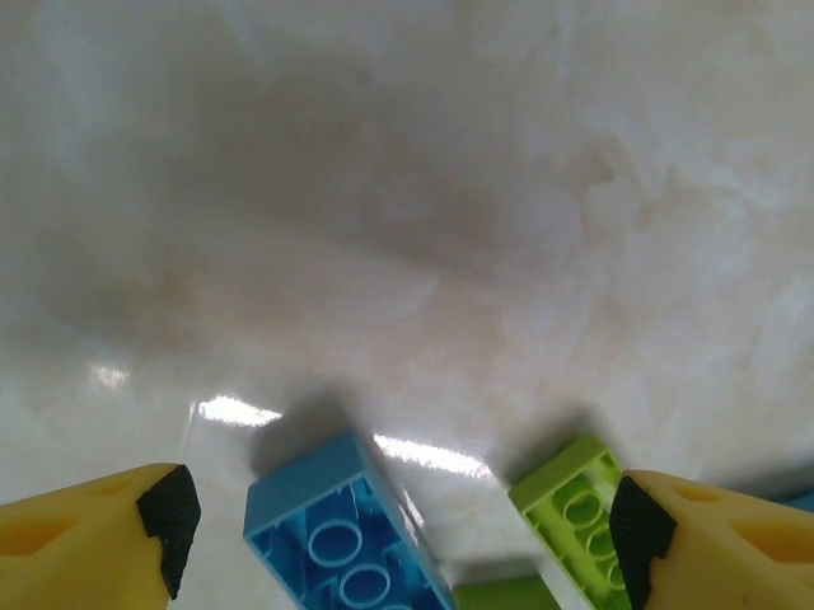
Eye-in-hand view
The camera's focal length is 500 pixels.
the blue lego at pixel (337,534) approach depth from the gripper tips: 1.8 cm.
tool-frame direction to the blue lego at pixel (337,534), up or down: Down.
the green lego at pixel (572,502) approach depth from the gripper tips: 4.0 cm.
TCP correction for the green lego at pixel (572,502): 5.1 cm right / 4.6 cm down.
